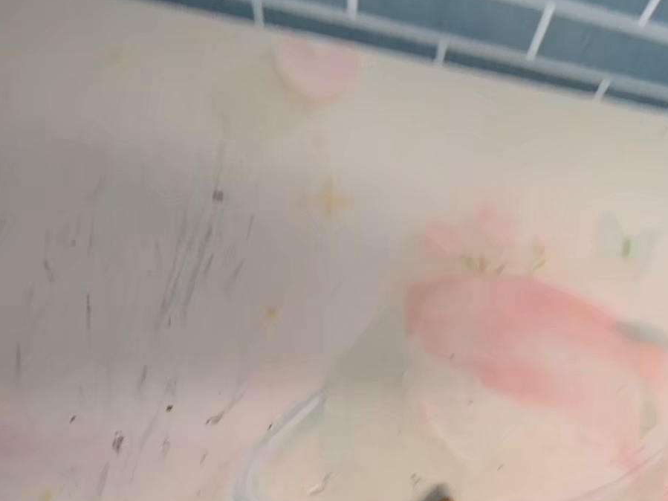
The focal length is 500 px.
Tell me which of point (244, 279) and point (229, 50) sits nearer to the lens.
point (244, 279)
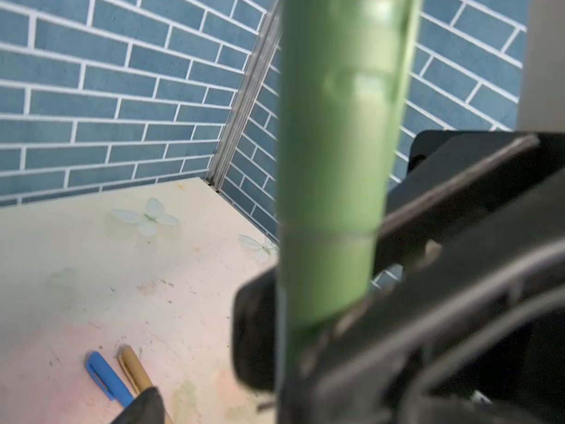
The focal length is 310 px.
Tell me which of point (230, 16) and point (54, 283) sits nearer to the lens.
point (54, 283)
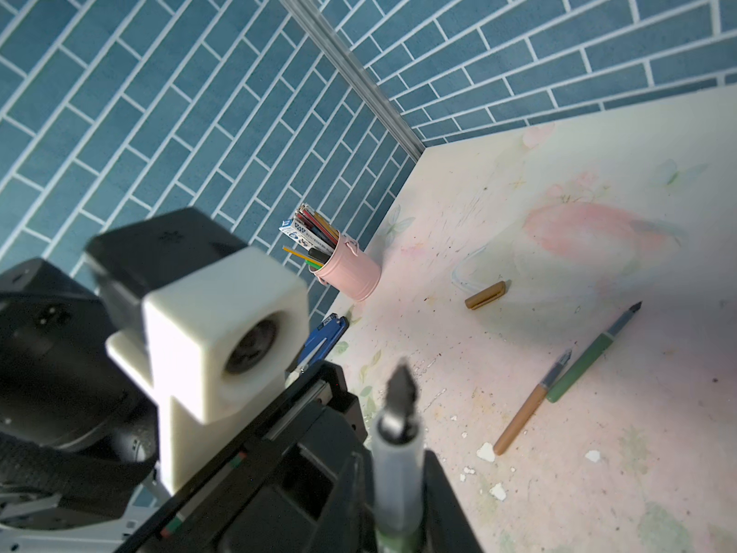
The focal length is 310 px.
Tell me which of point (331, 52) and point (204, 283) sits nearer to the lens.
point (204, 283)
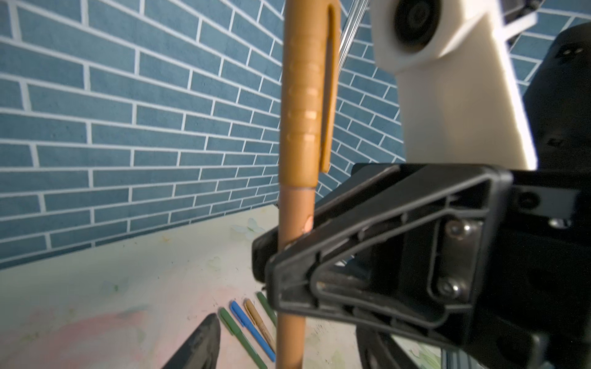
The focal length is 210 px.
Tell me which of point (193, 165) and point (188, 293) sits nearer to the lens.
point (188, 293)
